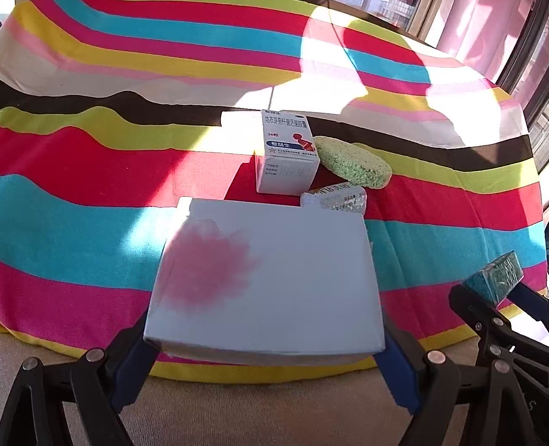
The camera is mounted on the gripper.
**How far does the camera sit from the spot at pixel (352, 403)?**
~123 mm

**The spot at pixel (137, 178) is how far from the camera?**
~185 mm

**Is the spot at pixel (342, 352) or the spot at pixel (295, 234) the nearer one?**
the spot at pixel (342, 352)

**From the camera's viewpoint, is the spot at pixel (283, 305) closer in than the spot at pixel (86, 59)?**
yes

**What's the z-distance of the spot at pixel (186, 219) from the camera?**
~106 mm

